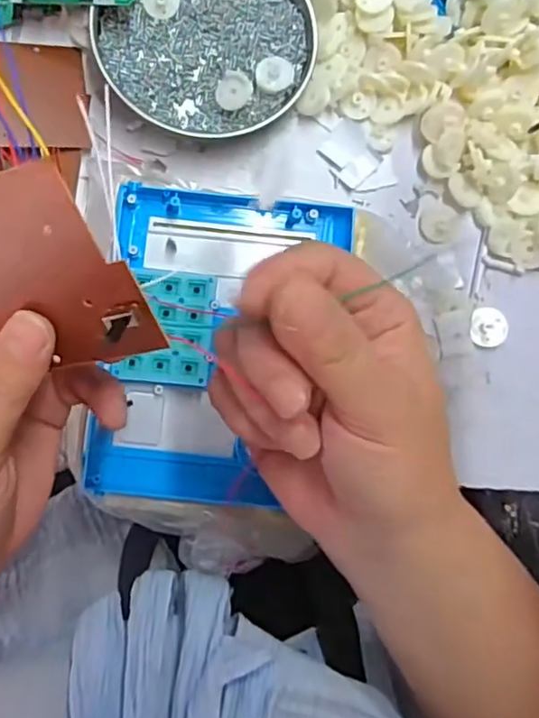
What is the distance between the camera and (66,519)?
1.411 feet

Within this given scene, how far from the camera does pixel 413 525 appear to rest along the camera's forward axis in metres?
0.226

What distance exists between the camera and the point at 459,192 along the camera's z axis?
1.273ft

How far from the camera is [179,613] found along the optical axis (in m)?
0.280

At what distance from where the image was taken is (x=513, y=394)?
1.312 ft

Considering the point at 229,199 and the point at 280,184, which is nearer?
the point at 229,199

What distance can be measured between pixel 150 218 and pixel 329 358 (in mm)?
185

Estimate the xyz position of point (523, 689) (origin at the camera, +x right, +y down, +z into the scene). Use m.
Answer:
(0.095, 0.123, 0.277)

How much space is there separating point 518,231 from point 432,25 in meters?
0.137

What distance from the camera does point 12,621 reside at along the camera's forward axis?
380 millimetres

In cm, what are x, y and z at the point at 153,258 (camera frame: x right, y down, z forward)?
(-6.6, -5.7, 33.7)

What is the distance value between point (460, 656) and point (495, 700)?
0.025 m

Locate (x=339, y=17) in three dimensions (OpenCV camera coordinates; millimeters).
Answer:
(46, -219, 371)

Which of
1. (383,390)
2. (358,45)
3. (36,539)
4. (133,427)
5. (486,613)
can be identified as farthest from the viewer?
(36,539)

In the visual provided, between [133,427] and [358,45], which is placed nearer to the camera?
[133,427]

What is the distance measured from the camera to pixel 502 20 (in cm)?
35.5

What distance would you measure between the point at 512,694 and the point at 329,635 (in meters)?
0.130

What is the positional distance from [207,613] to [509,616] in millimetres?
119

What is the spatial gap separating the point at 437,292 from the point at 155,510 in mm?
205

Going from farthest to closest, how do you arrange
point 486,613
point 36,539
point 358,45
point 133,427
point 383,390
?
point 36,539 > point 358,45 > point 133,427 > point 486,613 > point 383,390

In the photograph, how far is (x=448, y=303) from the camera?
0.386 meters

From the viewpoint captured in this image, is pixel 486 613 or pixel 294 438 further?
pixel 486 613

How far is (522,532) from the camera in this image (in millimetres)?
772
